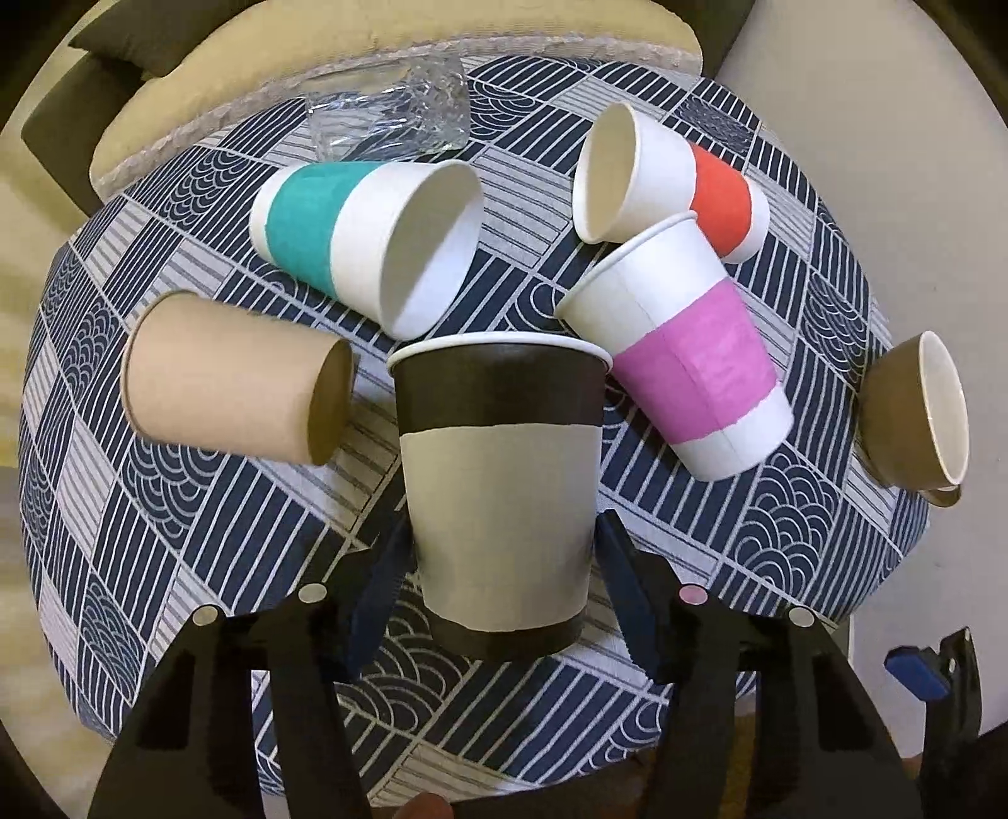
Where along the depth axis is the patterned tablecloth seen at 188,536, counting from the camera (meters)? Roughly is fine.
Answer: It's about 0.14 m away.
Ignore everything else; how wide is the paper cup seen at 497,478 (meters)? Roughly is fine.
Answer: Somewhere near 0.05 m.
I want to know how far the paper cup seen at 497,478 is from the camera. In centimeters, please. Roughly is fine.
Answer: Maybe 9 cm.
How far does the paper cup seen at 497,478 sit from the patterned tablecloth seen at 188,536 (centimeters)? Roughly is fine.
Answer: Estimated: 17 cm.
